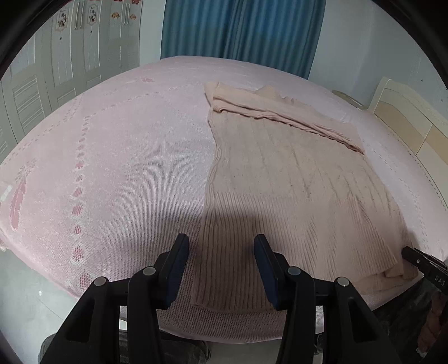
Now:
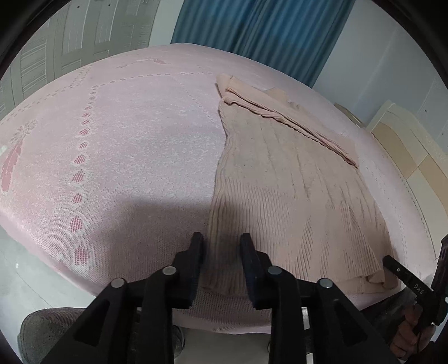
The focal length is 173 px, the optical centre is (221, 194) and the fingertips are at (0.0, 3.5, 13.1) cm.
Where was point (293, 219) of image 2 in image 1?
[291, 225]
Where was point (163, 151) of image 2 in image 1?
[152, 173]
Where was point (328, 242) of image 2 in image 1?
[334, 241]
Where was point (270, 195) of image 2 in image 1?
[265, 201]
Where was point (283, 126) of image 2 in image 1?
[277, 124]
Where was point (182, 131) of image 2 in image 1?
[171, 150]
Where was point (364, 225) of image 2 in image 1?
[375, 215]
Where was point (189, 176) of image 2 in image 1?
[178, 196]
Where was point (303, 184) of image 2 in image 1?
[303, 183]
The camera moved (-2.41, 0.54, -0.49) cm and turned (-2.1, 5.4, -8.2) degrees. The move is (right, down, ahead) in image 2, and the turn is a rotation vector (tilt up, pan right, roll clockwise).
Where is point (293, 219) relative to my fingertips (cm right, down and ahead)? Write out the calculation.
Same point in image 1: (291, 225)
Lens distortion: small
Without the rotation = (291, 225) rotated by (2.1, -5.4, 8.2) degrees = (268, 226)
Disparity in x = 268 - 293 = -25 px
Pixels from centre = 268 - 221 = 47 px
Depth = (focal length × move right - pixels from centre × move ahead) / disparity = (173 × (-2.41) - 47 × (-0.49)) / (-25) = (-416.93 - (-23.03)) / (-25) = -393.9 / (-25) = 15.8 cm
Right of the camera ≈ 7.0 cm
Down from the camera ≈ 2.5 cm
From the fingertips = (right, down, depth) - fingertips = (7.0, 2.5, 15.8) - (0.0, 3.5, 13.1) = (7.0, -1.0, 2.7) cm
Between the fingers? no
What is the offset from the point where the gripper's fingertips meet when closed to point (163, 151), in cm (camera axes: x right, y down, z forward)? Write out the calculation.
Same point in image 1: (152, 173)
Lens distortion: small
Without the rotation = (152, 173) rotated by (2.1, -5.4, 8.2) degrees = (136, 154)
Disparity in x = 136 - 163 = -27 px
Pixels from centre = 136 - 221 = -85 px
Depth = (focal length × move right - pixels from centre × move ahead) / disparity = (173 × (-2.41) - (-85) × (-0.49)) / (-27) = (-416.93 - 41.65) / (-27) = -458.58 / (-27) = 17.0 cm
Right of the camera ≈ -6.1 cm
Down from the camera ≈ -4.6 cm
From the fingertips = (right, down, depth) - fingertips = (-6.1, -4.6, 17.0) - (0.0, 3.5, 13.1) = (-6.1, -8.1, 3.9) cm
Between the fingers? no
